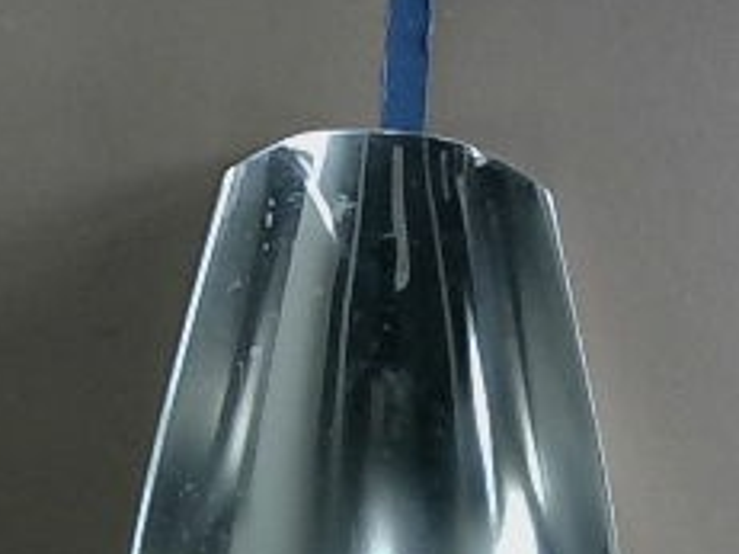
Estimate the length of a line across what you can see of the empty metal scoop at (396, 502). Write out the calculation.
Actual span ≈ 9.8 cm
Edge pixels: (142, 502), (609, 502)
Span in the image = 609 − 142 = 467 px
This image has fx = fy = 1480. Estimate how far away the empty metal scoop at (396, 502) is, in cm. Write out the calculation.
Distance = focal length × actual span / span in the image = 1480 × 9.8 / 467 = 31.1 cm
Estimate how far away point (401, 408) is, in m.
0.31
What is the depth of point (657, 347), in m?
0.34
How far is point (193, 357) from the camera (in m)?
0.31
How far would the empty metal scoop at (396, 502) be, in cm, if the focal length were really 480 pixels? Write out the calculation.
Distance = focal length × actual span / span in the image = 480 × 9.8 / 467 = 10.1 cm
